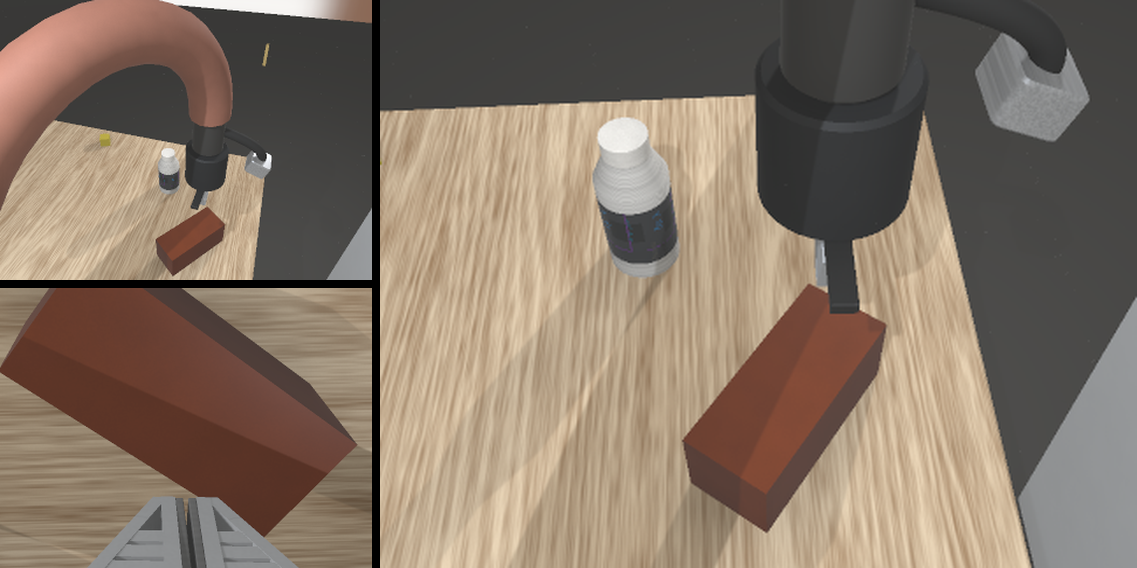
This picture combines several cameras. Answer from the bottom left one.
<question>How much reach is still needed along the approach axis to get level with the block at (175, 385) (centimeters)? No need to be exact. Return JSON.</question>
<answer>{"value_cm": 8}</answer>
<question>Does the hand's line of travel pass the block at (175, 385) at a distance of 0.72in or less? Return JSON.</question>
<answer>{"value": true}</answer>
